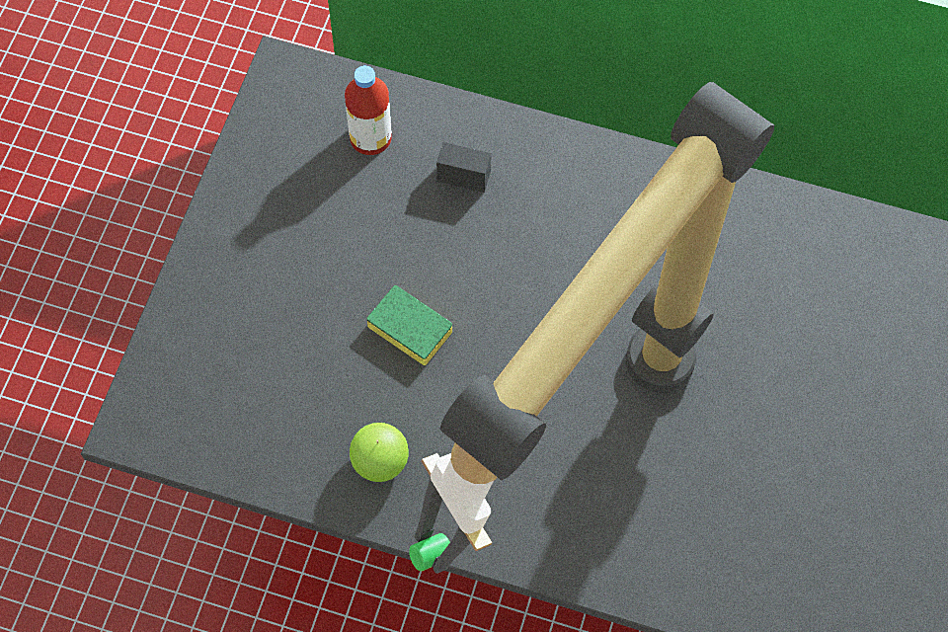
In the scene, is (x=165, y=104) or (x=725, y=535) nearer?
(x=725, y=535)

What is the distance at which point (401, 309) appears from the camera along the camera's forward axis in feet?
7.90

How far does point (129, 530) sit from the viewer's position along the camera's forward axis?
292.6 cm

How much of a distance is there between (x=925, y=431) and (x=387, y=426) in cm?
78.2

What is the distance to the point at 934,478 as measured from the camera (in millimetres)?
2338

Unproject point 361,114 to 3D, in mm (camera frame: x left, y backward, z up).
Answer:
(168, -2439, 302)

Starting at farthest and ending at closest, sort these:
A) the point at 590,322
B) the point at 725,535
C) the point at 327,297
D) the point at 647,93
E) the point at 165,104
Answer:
1. the point at 165,104
2. the point at 647,93
3. the point at 327,297
4. the point at 725,535
5. the point at 590,322

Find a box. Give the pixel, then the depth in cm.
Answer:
[463, 167], 247.4 cm

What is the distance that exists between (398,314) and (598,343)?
301 millimetres

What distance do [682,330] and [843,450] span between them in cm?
33.3

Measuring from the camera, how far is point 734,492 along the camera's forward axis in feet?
7.63

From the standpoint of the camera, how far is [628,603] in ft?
7.41

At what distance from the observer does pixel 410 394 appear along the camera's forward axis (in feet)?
7.82

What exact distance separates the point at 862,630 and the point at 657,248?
786mm

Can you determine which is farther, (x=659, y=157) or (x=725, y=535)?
(x=659, y=157)

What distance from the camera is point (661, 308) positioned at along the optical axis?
7.193 feet

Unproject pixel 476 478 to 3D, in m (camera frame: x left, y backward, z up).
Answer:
(-0.003, -1.763, -0.176)

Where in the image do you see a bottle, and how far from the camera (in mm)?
(367, 113), 2436 mm

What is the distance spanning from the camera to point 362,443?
7.465 ft
